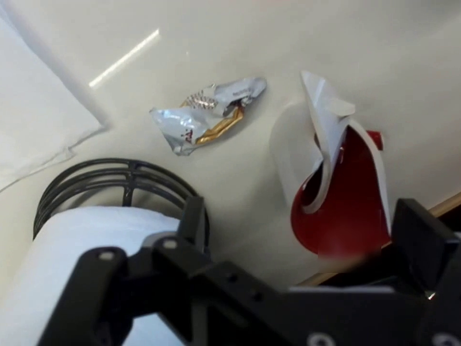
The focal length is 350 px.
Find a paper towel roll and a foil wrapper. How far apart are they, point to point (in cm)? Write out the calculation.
Paper towel roll: at (84, 228), depth ≈ 25.6 cm
Foil wrapper: at (193, 124), depth ≈ 26.6 cm
Difference across the image ≈ 11.0 cm
Depth difference = 26.6 − 25.6 = 1.0 cm
Distance = √(difference across the image² + depth difference²) = √(11.0² + 1.0²) = 11.0 cm
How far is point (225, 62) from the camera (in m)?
0.283
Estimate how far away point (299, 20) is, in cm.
27.2
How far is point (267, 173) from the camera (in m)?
0.342
